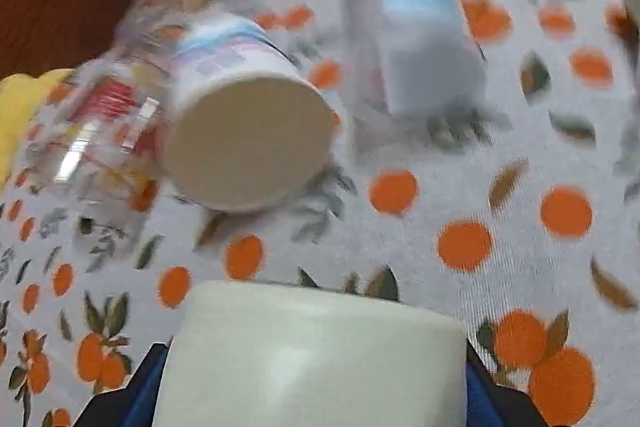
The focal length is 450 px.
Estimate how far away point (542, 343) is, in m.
0.134
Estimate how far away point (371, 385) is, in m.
0.085
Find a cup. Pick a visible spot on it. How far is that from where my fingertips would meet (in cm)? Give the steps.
Where the fingertips would meet: pixel (312, 359), depth ≈ 12.9 cm
Cup: pixel (248, 137), depth ≈ 17.1 cm
Ahead = object depth − fingertip depth = 17.1 − 12.9 = 4.2 cm
Right of the fingertips ≈ -2.5 cm
Down from the fingertips ≈ -7.5 cm
Distance = √(ahead² + right² + down²) = √(4.2² + (-2.5)² + (-7.5)²) = 9.0 cm
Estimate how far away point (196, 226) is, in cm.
22.1
